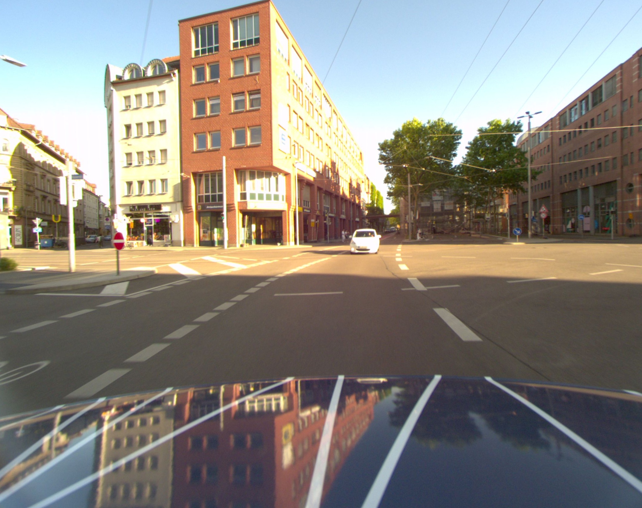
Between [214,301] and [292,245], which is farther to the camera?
[292,245]

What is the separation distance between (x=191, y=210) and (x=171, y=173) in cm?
419

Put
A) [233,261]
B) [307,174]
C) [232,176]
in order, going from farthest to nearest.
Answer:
[307,174]
[232,176]
[233,261]

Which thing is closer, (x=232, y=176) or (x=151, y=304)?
(x=151, y=304)

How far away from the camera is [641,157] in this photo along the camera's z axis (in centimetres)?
2752

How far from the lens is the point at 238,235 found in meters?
27.5

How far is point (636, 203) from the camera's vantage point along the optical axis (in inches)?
1132

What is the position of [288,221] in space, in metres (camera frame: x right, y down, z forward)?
(-3.36, -3.45, 29.66)

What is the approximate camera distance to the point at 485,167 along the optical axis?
40884 millimetres

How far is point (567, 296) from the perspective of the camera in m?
8.36

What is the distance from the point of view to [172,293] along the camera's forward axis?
814 centimetres

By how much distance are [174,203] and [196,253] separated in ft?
26.8

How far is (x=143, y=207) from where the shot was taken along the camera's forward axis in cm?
3032

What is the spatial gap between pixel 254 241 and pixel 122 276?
20.2m

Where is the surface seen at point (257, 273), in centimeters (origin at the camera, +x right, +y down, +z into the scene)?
(-236, 72, 1106)

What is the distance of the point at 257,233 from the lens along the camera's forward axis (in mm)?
31508

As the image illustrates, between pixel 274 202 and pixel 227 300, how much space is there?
73.2 ft

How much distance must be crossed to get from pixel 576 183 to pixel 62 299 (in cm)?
5664

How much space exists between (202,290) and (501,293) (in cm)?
925

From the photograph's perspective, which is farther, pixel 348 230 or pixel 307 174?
pixel 348 230

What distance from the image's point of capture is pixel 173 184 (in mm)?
28910

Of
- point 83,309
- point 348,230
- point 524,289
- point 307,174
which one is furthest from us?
point 348,230

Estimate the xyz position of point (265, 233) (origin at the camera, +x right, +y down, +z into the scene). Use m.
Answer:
(-6.24, -2.39, 33.21)
